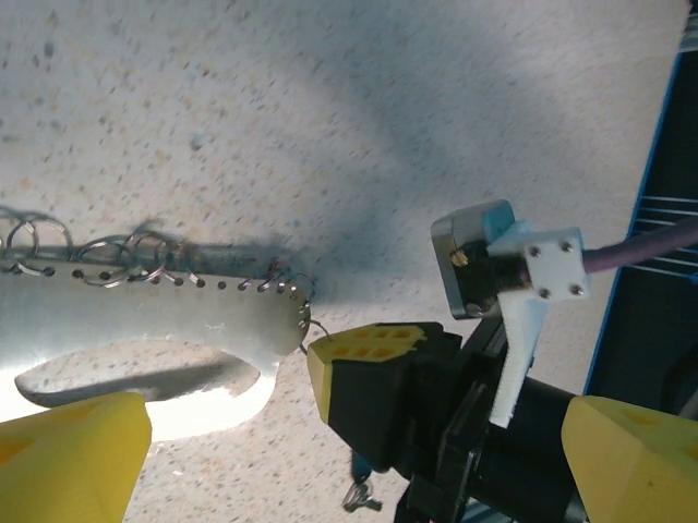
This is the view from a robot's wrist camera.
Which has more distance from the camera: point (251, 420) or point (151, 460)?
Answer:
point (251, 420)
From this vantage point, how far off is point (493, 186)? [centimeters] Number only.
Answer:
38
Please report the distance between the lens and point (426, 396). [centimeters] Number only.
Answer:
17
